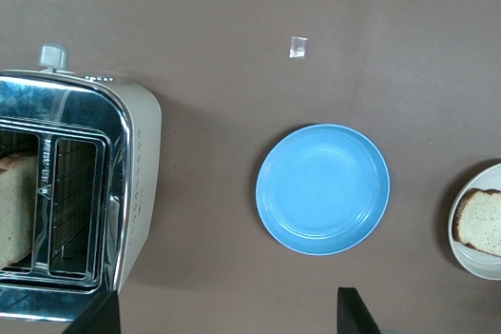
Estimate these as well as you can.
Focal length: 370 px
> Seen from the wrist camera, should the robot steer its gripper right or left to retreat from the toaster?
right
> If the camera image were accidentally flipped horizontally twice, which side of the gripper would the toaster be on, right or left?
left
